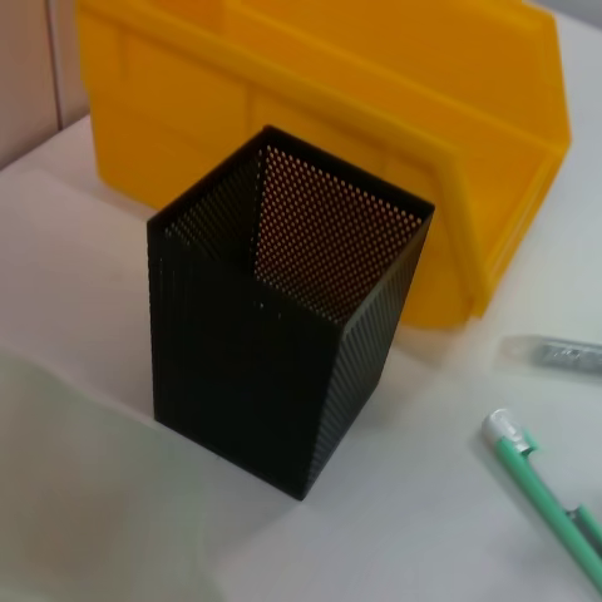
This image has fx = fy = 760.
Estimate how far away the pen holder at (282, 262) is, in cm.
30.6
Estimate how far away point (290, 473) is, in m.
0.295
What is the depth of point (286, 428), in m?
0.275
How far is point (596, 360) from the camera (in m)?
0.381
